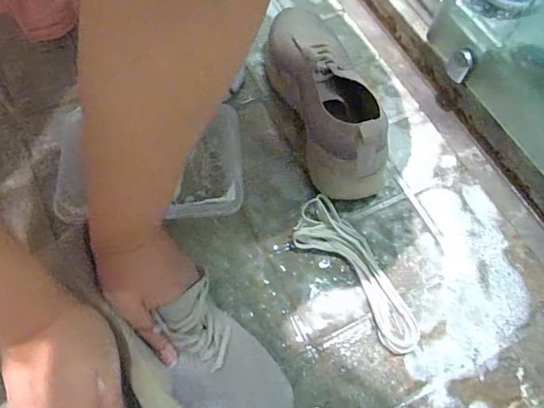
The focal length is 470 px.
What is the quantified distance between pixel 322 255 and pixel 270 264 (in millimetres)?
56

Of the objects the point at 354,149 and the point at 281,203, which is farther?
the point at 281,203

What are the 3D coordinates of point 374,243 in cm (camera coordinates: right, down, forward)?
(11.0, 4.3, 50.8)

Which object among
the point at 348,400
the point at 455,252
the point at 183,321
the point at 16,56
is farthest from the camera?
the point at 16,56

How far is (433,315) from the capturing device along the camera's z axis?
0.476 metres

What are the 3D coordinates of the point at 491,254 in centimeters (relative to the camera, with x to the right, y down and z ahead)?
(23.6, 5.4, 51.0)

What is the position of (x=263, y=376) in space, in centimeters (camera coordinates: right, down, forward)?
(-0.7, 14.0, 38.1)

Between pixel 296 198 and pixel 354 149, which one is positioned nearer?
pixel 354 149

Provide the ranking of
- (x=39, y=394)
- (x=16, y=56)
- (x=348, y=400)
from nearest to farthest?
(x=39, y=394), (x=348, y=400), (x=16, y=56)

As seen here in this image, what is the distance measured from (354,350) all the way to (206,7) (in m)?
0.344

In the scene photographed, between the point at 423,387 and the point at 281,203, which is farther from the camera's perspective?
the point at 281,203

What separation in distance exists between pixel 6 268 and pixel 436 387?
38.3cm

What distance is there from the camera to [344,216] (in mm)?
518

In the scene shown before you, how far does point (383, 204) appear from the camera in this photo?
1.745 ft

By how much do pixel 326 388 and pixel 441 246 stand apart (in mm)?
196

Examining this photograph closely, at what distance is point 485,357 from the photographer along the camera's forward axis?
1.521ft

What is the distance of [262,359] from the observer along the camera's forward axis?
15.46 inches

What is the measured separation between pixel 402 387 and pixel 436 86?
382 mm

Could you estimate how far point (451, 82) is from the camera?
0.597m

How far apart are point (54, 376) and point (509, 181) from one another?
1.687 ft

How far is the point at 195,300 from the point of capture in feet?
1.359

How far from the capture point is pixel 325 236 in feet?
1.640

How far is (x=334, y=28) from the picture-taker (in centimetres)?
60.8
